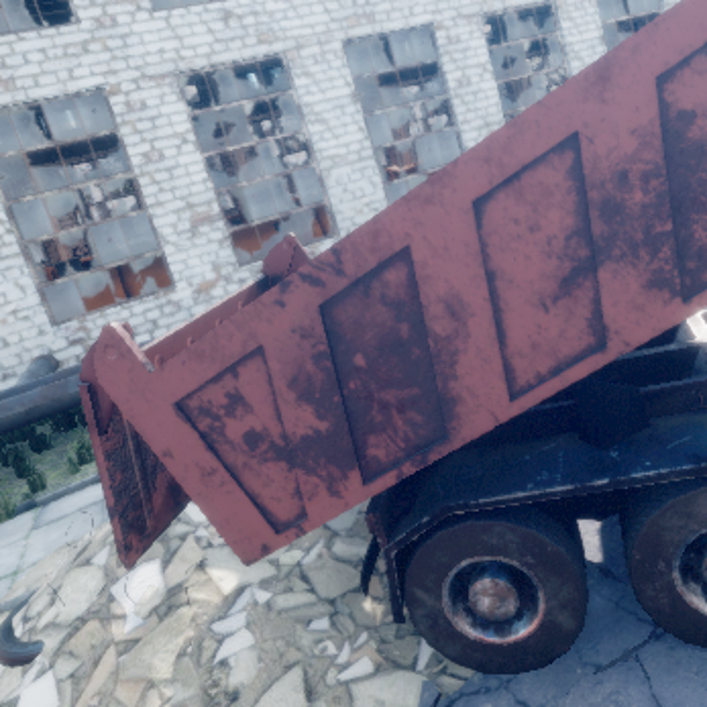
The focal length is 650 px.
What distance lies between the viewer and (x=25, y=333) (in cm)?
1673

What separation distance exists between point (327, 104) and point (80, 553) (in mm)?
13921

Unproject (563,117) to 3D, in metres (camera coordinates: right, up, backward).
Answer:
(1.11, 1.25, -3.20)

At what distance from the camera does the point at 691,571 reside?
436 cm

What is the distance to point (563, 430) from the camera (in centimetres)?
475

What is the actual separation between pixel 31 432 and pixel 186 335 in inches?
417

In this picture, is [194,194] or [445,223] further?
[194,194]

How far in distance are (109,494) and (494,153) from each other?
11.7 ft

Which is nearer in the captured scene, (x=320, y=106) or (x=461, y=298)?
(x=461, y=298)

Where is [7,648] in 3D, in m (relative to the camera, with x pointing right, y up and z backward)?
(-2.78, -2.37, -6.28)

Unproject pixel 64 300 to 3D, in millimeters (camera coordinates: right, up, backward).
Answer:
(-7890, 1638, -19615)

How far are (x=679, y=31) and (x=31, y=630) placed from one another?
676 cm

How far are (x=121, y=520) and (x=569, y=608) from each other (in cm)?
319

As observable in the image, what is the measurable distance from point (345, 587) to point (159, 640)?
1491 millimetres

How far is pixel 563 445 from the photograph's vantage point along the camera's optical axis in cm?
461

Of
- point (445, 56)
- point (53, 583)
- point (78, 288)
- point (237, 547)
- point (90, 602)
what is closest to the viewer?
point (237, 547)

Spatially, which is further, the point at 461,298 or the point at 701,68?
the point at 461,298

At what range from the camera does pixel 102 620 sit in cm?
606

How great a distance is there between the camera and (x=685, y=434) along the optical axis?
4189 millimetres

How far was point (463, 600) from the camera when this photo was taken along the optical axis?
4935 millimetres

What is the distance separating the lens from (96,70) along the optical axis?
15.9 metres

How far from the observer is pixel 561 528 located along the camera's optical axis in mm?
4552

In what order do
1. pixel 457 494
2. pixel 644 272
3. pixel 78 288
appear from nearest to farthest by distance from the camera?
pixel 644 272, pixel 457 494, pixel 78 288
